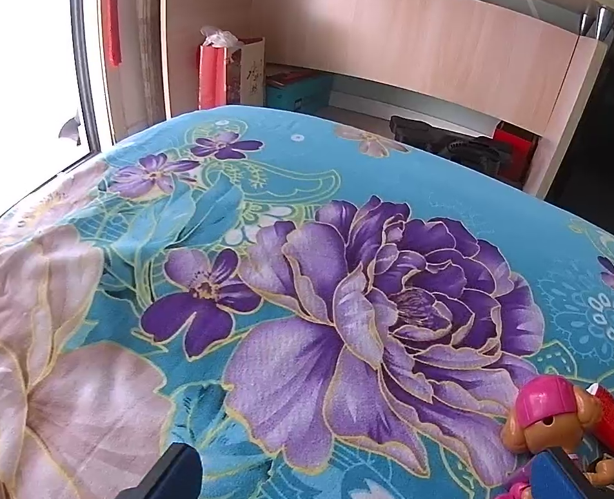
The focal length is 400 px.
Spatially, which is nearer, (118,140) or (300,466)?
(300,466)

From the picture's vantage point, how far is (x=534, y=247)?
273 millimetres

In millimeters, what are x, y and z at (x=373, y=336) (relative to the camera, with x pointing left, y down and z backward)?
(-35, 46, -203)

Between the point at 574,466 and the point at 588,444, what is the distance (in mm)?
121

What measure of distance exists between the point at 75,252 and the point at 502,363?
0.27 meters

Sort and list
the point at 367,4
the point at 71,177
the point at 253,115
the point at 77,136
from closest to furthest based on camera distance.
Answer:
the point at 71,177
the point at 253,115
the point at 367,4
the point at 77,136

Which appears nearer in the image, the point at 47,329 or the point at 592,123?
the point at 47,329

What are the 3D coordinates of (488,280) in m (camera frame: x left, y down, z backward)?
(-0.120, 0.017, -0.244)

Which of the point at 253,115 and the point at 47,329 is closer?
the point at 47,329

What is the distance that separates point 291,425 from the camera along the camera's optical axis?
0.16 m

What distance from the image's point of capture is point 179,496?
3.36 inches

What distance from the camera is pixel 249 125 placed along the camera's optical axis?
406 mm

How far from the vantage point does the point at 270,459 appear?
149 mm

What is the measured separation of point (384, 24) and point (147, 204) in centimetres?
126.5

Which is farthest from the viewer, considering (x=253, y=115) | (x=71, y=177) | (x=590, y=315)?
(x=253, y=115)

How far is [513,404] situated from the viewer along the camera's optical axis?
172 mm

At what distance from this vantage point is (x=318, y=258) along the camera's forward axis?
0.821ft

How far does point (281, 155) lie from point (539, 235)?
23.3 cm

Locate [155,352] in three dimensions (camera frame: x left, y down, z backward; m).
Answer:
(0.080, 0.050, -0.191)

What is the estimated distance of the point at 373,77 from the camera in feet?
4.49

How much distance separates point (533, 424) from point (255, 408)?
0.13 meters

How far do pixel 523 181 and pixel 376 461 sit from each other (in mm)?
1298

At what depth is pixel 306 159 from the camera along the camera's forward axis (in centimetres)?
35.1
